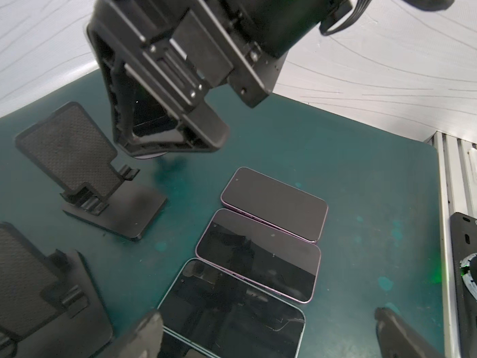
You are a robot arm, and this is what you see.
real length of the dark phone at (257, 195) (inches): 5.9
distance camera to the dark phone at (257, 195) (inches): 13.3
